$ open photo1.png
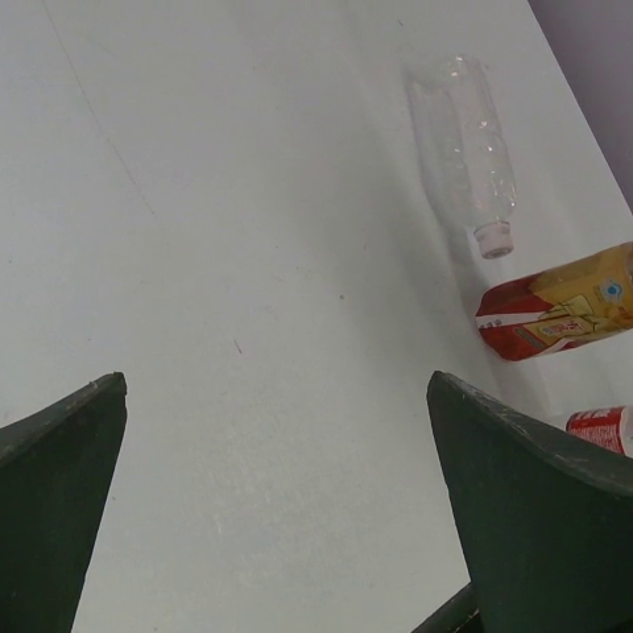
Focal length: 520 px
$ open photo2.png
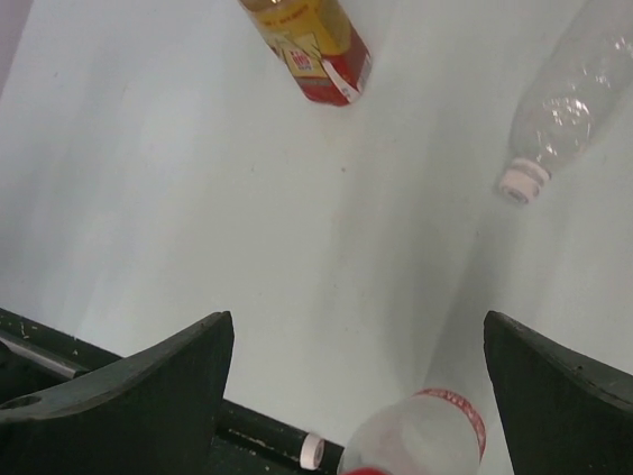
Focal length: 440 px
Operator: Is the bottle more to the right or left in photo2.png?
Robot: Right.
